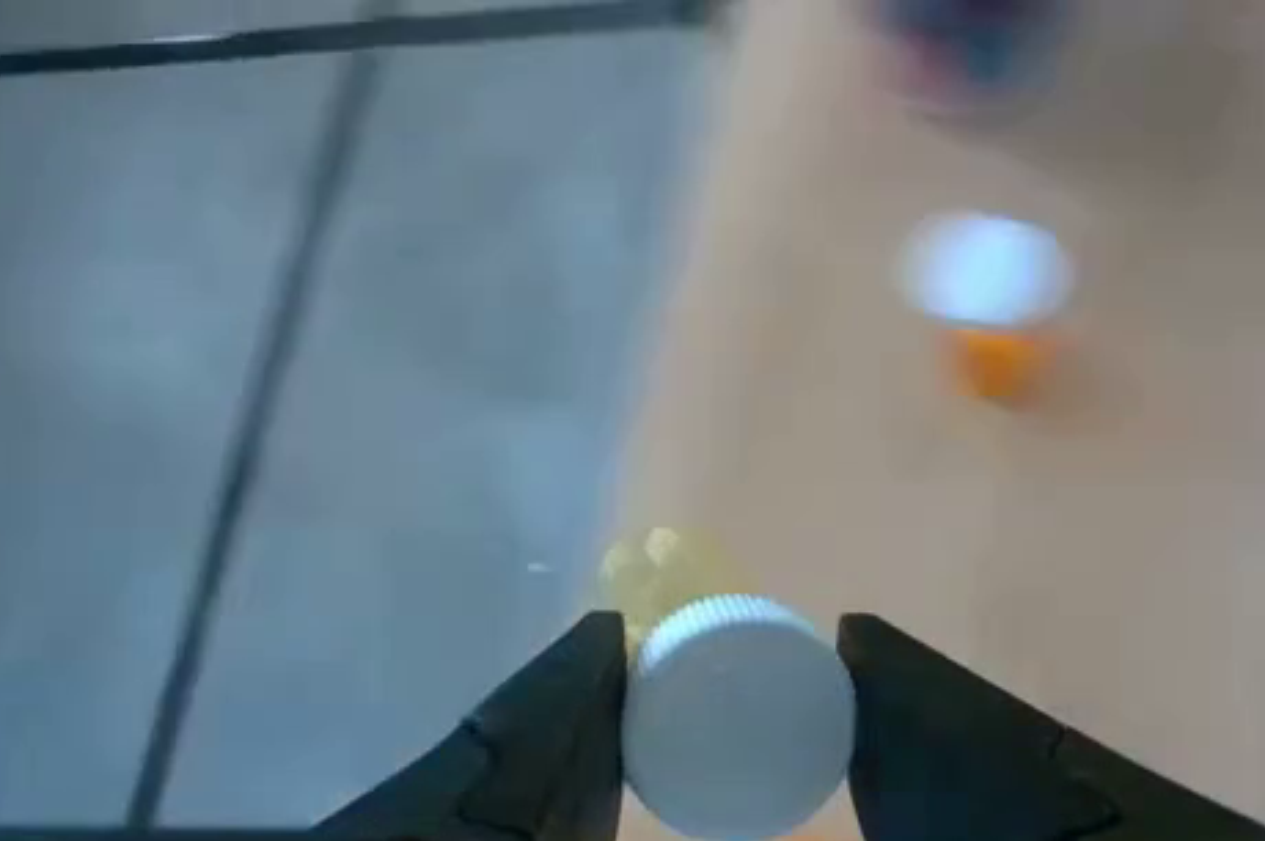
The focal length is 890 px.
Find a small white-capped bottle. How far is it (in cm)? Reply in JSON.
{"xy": [738, 721], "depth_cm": 9.2}
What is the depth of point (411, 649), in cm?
149.5
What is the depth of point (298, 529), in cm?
163.7
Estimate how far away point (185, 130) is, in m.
1.978
